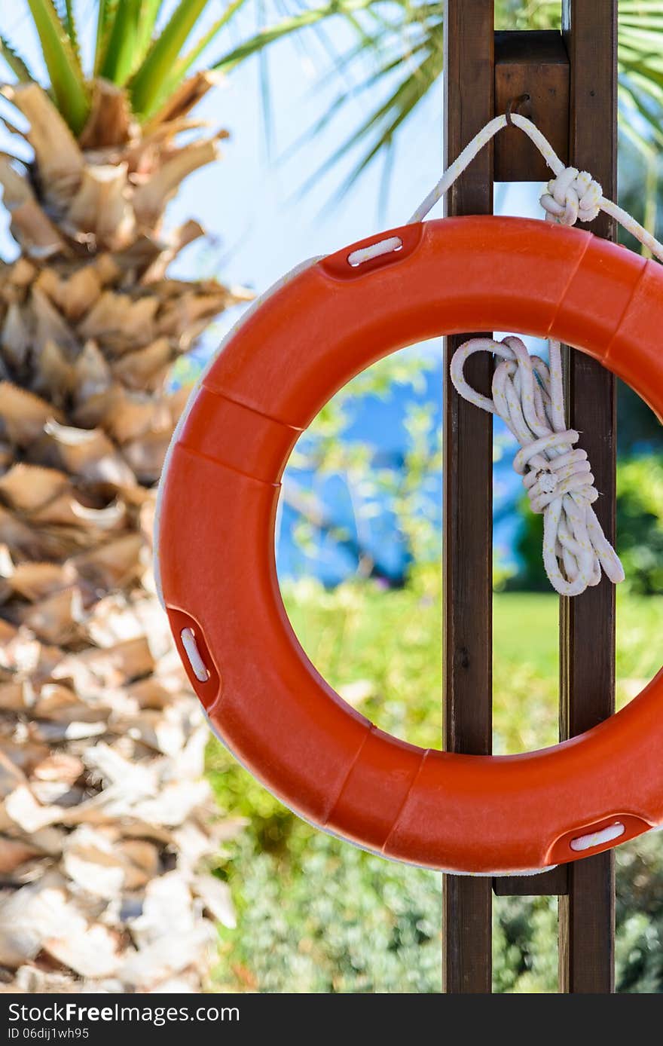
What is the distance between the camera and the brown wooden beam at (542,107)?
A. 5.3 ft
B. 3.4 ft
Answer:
A.
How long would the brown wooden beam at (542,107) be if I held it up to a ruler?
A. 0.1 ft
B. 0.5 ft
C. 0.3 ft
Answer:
B.
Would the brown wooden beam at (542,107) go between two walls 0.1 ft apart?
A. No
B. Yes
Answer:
A.
